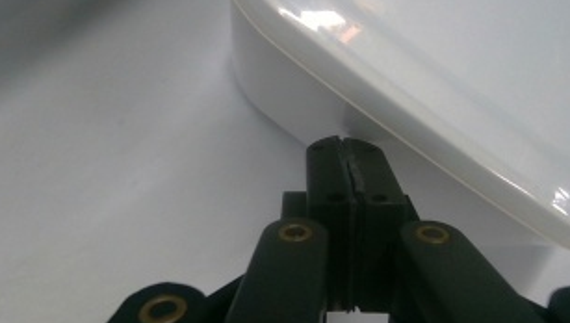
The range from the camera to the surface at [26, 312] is 11.5 cm.
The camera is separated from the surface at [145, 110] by 13.5 cm.
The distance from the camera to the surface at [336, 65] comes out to 10.1 cm.
